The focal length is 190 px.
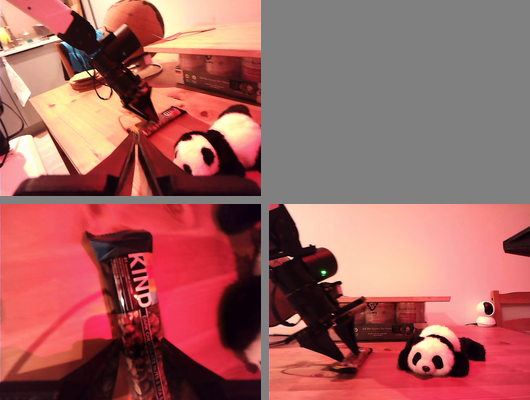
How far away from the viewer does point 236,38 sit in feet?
1.578

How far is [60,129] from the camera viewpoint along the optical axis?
0.550 m

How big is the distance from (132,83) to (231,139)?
220 mm

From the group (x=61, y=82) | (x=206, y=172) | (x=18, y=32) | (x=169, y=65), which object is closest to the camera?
(x=206, y=172)

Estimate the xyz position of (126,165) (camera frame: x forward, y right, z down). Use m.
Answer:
(0.087, -0.003, 0.032)

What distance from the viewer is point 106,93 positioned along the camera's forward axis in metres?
0.718

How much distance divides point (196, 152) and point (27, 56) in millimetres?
2067

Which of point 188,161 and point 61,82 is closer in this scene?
point 188,161

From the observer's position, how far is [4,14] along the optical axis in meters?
1.802

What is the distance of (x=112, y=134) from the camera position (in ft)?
1.537

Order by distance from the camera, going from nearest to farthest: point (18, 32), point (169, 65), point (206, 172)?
1. point (206, 172)
2. point (169, 65)
3. point (18, 32)

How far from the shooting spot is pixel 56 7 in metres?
0.346

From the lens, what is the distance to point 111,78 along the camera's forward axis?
0.410 meters

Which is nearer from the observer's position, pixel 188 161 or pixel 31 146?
pixel 188 161

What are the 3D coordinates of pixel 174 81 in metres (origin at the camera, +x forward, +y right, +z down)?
(0.676, 0.151, -0.059)

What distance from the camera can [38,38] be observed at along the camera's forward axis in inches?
79.68

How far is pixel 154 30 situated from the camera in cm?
68.8

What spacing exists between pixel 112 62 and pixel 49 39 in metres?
1.955

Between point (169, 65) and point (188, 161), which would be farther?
point (169, 65)

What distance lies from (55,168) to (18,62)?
112.7cm

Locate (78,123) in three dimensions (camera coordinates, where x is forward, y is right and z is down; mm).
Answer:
(556, -163, 78)

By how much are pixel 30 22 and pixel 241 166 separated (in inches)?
88.98

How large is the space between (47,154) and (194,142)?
1.666m
